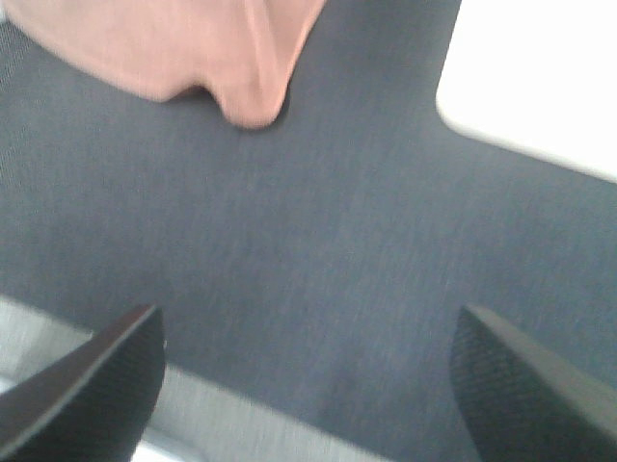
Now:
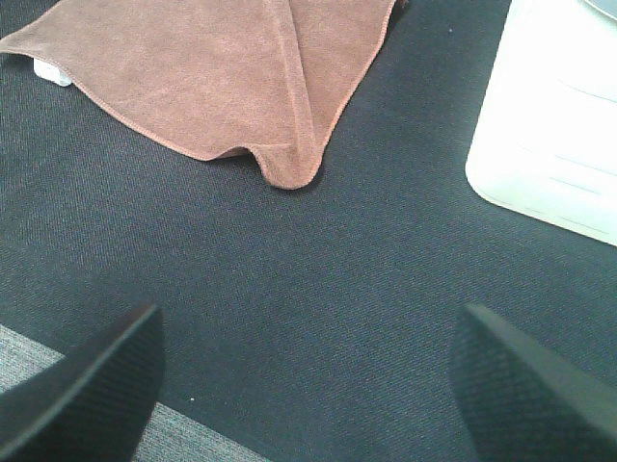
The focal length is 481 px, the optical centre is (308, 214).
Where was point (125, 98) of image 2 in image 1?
[67, 32]
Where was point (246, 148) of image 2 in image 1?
[203, 86]
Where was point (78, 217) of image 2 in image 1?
[29, 168]
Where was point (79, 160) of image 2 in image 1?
[22, 104]
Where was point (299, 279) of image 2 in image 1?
[267, 222]
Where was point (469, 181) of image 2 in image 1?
[438, 110]
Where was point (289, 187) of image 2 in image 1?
[252, 125]
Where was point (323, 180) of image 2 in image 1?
[288, 116]
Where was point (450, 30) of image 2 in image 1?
out of view
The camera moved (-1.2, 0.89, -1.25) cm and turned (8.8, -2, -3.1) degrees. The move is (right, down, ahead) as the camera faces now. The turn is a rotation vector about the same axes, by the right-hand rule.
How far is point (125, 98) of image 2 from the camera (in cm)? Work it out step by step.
Same point in image 1: (67, 32)
Lens distortion: small
Corrected for the turn = (67, 32) rotated by (-8.8, 2, 3.1) degrees = (106, 103)
Shift in x = 106 - 125 = -19 px
Pixels from centre = 106 - 308 = -202 px
Depth = (focal length * move right - pixels from centre * move ahead) / shift = (481 * (-1.2) - (-202) * (-1.25)) / (-19) = (-577.2 - 252.5) / (-19) = -829.7 / (-19) = 43.7 cm
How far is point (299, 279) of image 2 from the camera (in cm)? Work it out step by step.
Same point in image 1: (267, 222)
Lens distortion: small
Corrected for the turn = (267, 222) rotated by (-8.8, 2, 3.1) degrees = (281, 295)
Shift in x = 281 - 299 = -18 px
Pixels from centre = 281 - 308 = -27 px
Depth = (focal length * move right - pixels from centre * move ahead) / shift = (481 * (-1.2) - (-27) * (-1.25)) / (-18) = (-577.2 - 33.75) / (-18) = -610.95 / (-18) = 33.9 cm
